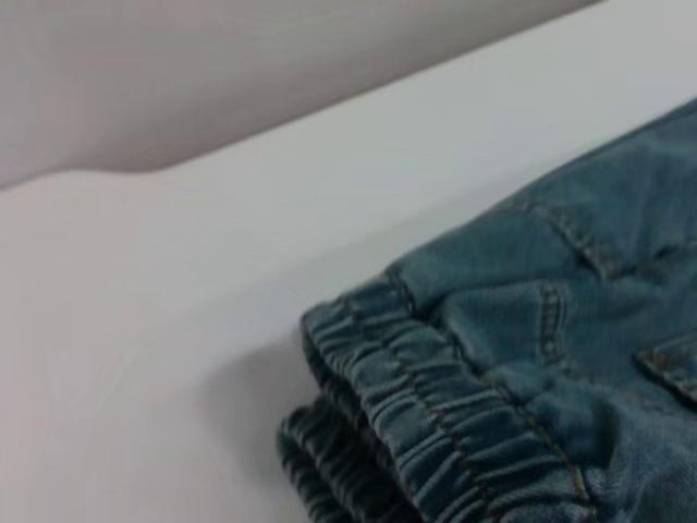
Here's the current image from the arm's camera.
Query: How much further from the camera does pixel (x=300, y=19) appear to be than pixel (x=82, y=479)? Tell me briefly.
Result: 6.2 centimetres.
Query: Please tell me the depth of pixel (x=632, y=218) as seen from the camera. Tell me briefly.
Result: Roughly 27.4 centimetres.
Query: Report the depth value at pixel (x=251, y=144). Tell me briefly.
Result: About 33.9 centimetres.
